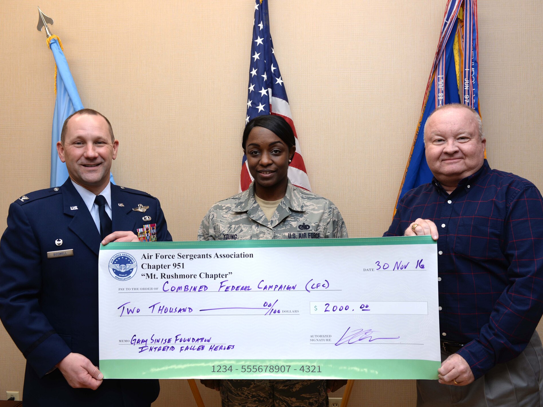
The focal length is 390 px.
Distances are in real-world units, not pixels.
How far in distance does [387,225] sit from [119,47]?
220cm

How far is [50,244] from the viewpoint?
1.54 metres

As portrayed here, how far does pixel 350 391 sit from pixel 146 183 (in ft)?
6.06

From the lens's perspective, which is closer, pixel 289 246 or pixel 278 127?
pixel 289 246

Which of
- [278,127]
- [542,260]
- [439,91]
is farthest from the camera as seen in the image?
[439,91]

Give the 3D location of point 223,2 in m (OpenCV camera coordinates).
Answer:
(-0.33, -1.36, 2.67)

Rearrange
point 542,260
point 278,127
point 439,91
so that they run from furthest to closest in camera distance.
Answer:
point 439,91, point 278,127, point 542,260

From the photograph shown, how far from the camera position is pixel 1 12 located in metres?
2.80

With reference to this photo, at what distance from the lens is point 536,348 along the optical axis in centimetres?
156

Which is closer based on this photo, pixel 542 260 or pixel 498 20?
pixel 542 260

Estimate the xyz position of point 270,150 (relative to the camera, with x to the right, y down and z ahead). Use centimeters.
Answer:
(-1, -25, 184)

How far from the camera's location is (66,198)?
163 cm

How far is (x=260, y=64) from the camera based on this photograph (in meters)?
2.54

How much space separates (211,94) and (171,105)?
11.3 inches

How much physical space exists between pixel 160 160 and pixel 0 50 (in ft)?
4.59

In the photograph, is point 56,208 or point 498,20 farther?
point 498,20

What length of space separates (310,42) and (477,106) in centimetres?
112

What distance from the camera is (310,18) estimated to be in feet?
8.59

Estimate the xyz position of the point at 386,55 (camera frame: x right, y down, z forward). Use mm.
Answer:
(750, -966, 2576)

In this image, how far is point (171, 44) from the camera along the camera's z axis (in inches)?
107

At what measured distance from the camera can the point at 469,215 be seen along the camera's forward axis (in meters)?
1.53

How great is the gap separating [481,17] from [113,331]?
2753mm

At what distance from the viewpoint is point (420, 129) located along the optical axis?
8.00 feet
